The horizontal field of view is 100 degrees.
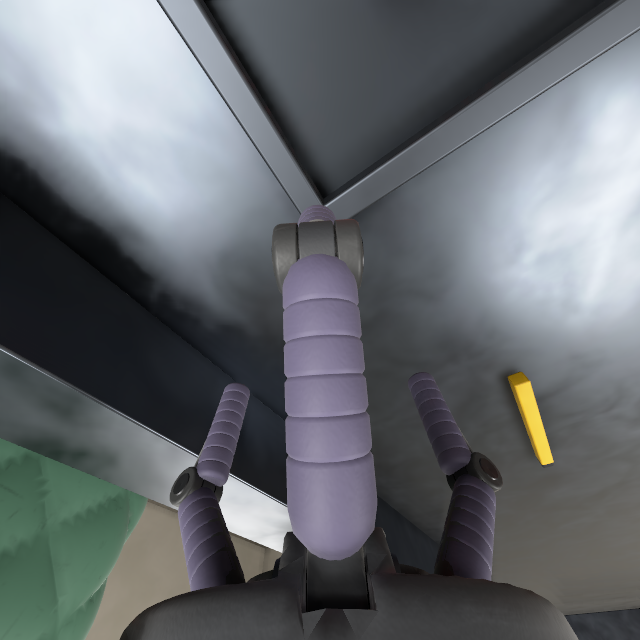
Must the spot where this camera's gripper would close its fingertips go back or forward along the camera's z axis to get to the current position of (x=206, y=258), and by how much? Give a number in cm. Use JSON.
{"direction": "forward", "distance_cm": 5.8}

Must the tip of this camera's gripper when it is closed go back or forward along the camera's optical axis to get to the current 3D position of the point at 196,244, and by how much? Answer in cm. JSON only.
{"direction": "forward", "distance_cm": 5.2}

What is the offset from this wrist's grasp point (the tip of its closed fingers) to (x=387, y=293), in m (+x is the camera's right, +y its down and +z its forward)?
(0.049, -0.032, 0.075)

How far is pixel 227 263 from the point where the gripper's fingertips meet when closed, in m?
0.105

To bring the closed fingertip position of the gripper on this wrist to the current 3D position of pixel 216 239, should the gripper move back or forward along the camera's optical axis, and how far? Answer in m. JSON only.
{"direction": "forward", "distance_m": 0.050}

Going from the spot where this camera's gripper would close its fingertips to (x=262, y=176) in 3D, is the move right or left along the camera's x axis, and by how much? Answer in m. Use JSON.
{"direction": "left", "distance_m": 0.037}

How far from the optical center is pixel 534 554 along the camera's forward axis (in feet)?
1.984

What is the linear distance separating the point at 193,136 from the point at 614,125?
0.758 feet

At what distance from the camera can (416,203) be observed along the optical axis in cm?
17.0

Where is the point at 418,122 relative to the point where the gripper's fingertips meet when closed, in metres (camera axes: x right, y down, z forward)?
(0.048, -0.114, 0.007)

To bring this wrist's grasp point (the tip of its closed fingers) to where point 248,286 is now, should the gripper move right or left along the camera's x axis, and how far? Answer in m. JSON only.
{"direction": "left", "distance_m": 0.057}

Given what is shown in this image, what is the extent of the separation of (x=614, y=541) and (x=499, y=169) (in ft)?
2.768

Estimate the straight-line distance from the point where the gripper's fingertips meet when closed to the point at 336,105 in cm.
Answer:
11.9

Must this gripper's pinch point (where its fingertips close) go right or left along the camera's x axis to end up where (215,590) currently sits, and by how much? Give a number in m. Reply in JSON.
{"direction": "left", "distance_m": 0.017}

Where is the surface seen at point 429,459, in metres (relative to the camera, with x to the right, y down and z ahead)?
(0.145, 0.184, 0.355)

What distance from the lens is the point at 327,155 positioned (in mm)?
147

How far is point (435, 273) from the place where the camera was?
19.8 cm

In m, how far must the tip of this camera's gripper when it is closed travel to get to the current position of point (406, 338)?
0.125

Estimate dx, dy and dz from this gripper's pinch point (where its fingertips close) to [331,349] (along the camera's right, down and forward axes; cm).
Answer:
(-0.1, -0.7, -9.2)

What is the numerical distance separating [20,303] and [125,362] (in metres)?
0.060
